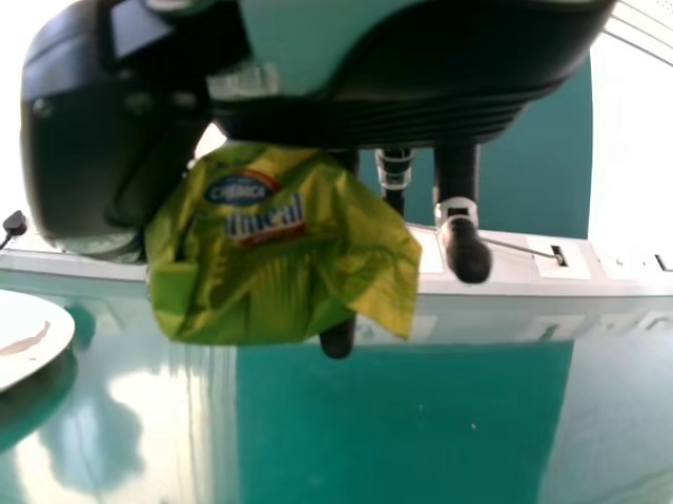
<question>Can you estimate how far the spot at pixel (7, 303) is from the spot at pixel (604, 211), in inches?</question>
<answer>approx. 37.1 inches</answer>
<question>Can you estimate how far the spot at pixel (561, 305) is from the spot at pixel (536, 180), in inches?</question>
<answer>approx. 10.0 inches</answer>
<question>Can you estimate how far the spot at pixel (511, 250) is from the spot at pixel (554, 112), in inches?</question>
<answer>approx. 11.9 inches</answer>
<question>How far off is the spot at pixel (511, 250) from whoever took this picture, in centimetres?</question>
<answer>approx. 61.3 centimetres</answer>
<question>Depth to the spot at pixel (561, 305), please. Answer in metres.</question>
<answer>approx. 0.553 metres</answer>
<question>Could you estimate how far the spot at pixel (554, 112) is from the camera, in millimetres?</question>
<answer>approx. 680 millimetres</answer>
